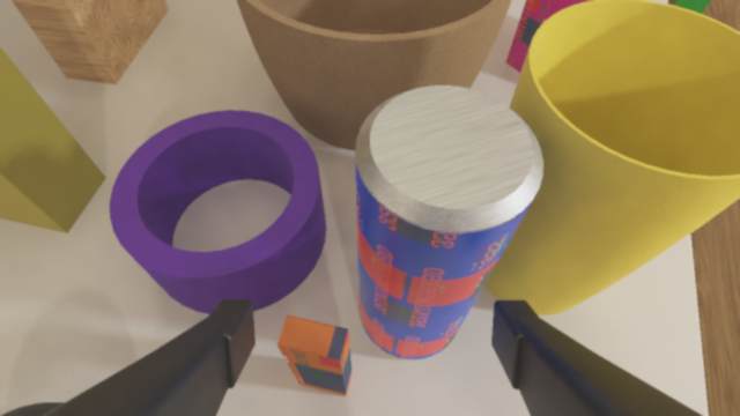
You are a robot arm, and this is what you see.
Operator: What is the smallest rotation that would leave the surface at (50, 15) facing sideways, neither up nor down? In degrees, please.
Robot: 0 deg
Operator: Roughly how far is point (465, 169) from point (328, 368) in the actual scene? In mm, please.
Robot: 97 millimetres
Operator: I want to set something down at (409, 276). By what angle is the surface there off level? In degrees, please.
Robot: 90 deg
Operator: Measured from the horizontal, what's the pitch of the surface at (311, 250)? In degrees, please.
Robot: 90 deg
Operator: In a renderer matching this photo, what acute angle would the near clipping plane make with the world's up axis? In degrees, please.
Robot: 57 deg
